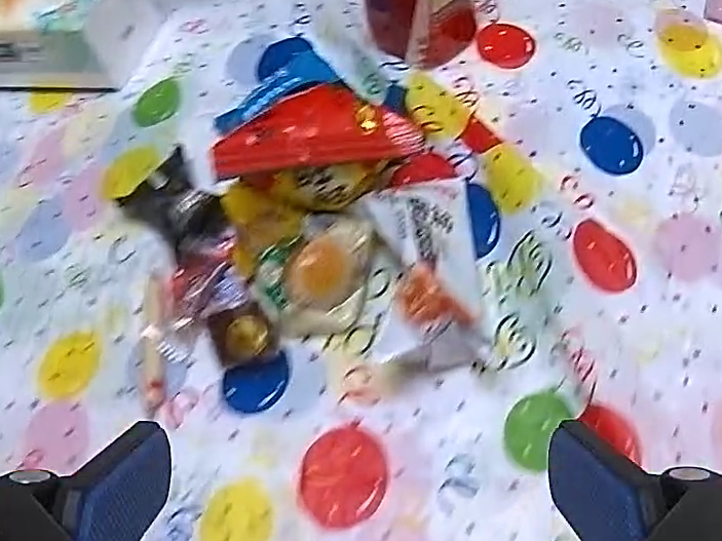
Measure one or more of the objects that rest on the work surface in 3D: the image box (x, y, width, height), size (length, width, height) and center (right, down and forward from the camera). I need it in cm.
1. white snack packet: [357, 179, 137, 191]; [10.7, 5.5, 5.0]; [3.1, -0.3, 38.4] cm

